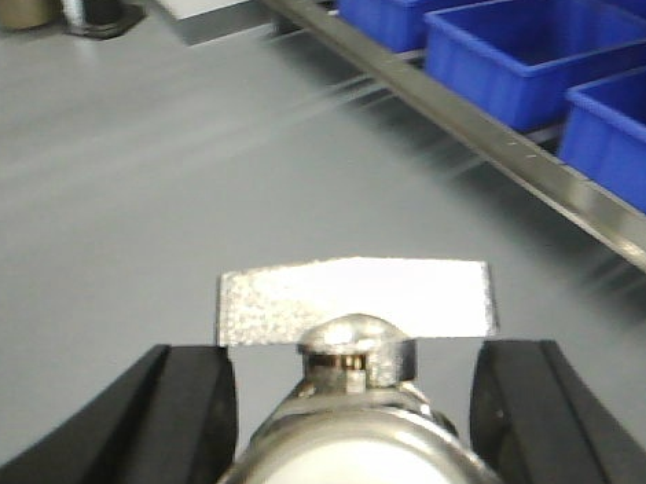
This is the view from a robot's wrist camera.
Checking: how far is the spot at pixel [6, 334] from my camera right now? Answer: 1524 millimeters
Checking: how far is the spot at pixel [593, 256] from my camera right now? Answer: 1637 millimeters
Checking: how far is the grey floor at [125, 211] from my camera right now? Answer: 1833 millimeters
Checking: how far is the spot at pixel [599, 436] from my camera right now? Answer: 98 millimeters
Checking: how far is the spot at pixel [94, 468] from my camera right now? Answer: 91 millimeters
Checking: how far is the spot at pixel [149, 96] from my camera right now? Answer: 2270 millimeters
